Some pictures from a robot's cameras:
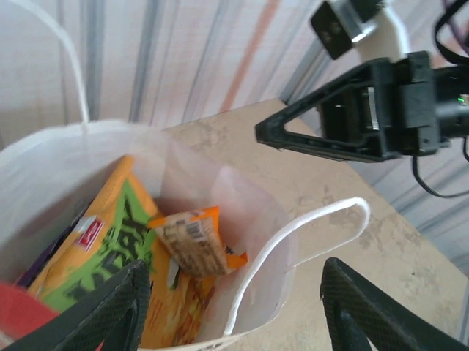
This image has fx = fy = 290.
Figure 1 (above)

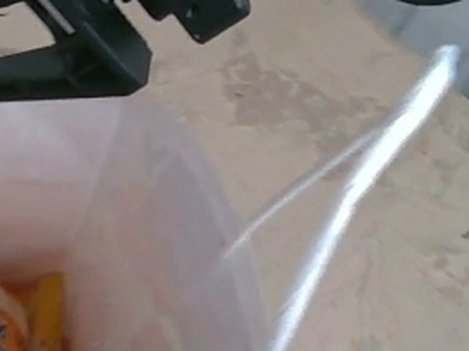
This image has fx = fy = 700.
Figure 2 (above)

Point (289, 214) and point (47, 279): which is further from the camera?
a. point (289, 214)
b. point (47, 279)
a
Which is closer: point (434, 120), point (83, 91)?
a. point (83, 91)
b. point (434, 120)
a
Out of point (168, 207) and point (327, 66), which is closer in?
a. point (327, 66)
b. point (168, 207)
b
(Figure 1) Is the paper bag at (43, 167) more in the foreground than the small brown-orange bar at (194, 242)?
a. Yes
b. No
a
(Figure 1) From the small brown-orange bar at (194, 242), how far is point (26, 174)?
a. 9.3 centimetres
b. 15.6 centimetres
b
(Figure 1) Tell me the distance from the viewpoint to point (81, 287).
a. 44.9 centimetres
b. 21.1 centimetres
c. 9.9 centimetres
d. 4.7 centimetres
b
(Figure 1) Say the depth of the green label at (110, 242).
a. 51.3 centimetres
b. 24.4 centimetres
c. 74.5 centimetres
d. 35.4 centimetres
b
